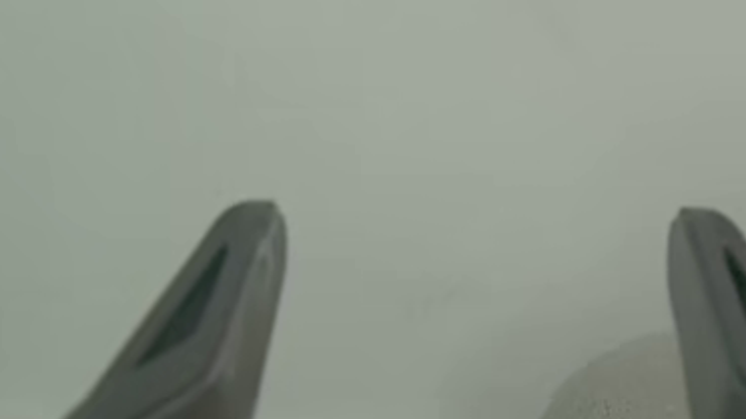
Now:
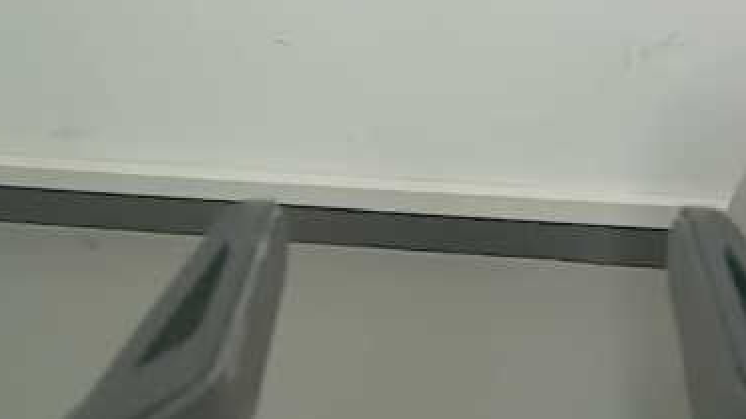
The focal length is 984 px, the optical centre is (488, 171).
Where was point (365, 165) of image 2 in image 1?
hidden
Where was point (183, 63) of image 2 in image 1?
out of view
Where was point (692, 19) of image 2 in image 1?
[478, 267]
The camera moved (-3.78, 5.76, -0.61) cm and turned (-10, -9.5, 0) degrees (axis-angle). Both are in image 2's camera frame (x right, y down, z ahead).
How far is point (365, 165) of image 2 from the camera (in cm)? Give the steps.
Same point in image 1: hidden, so can't triangulate
Estimated depth ≈ 82.8 cm
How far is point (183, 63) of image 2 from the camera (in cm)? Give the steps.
Same point in image 1: out of view, so can't triangulate
Estimated depth ≈ 79.3 cm
